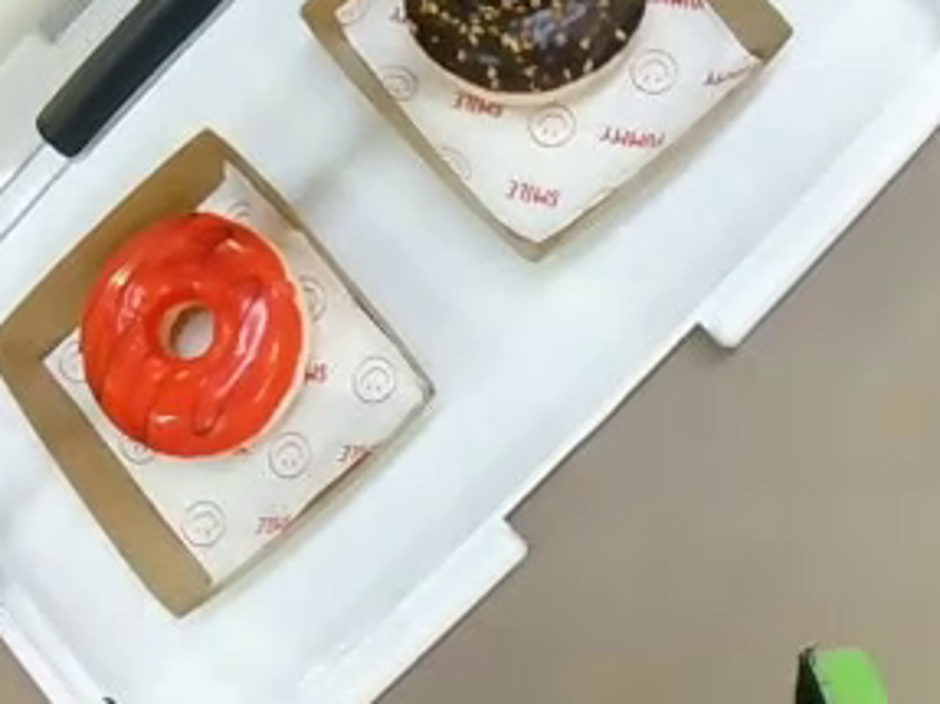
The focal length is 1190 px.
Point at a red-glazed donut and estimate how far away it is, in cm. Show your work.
Position in the image: (191, 404)
Edge pixels: (141, 234), (245, 442)
Apparent span = √((245 − 141)² + (442 − 234)²) = 233 px
Real span ≈ 9.1 cm
Distance = focal length × real span / apparent span = 1190 × 9.1 / 233 = 46.5 cm
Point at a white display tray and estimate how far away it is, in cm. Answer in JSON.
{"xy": [237, 689], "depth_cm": 43.5}
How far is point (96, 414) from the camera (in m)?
0.478
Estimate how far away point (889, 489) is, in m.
0.402
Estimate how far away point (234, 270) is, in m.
0.437
